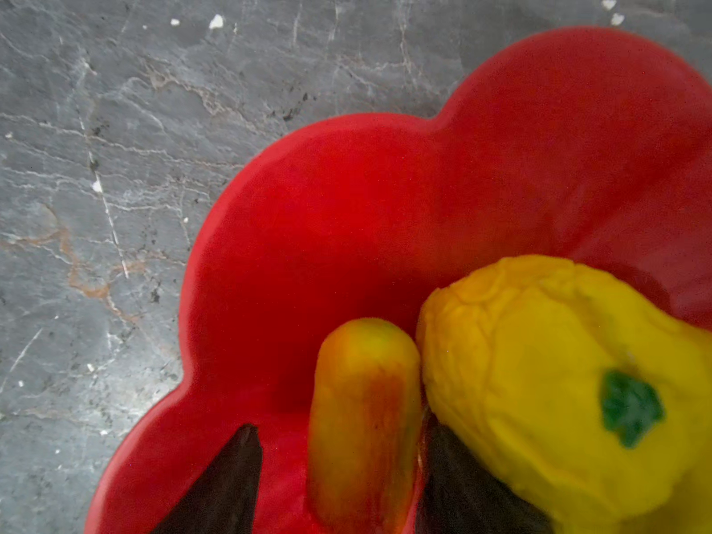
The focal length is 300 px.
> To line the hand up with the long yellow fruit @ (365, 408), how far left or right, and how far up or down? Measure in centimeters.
right 0.5 / up 1.7
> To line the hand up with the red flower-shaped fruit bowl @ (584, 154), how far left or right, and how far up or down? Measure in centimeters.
right 7.5 / up 7.4
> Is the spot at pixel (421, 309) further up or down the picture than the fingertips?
up
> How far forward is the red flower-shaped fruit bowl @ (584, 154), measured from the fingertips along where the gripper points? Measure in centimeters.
3.7
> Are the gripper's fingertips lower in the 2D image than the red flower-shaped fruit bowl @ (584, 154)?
yes
